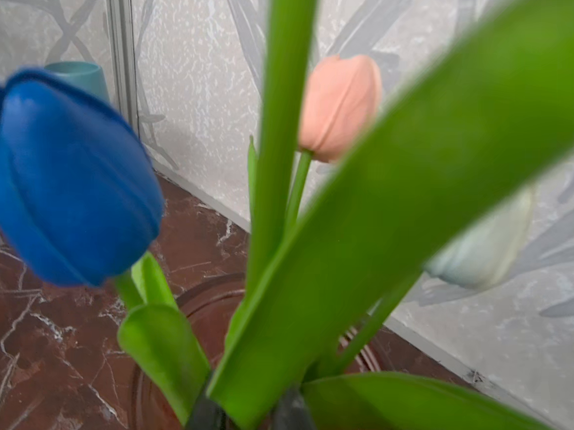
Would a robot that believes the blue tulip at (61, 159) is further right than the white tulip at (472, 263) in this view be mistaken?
yes
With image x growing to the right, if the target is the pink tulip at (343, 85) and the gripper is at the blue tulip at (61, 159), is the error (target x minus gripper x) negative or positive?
positive
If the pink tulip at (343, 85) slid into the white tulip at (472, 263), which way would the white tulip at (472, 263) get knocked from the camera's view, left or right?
right
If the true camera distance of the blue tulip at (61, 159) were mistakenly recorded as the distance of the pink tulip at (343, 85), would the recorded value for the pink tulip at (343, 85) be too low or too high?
too low
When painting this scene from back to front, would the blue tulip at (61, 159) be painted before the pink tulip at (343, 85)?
no
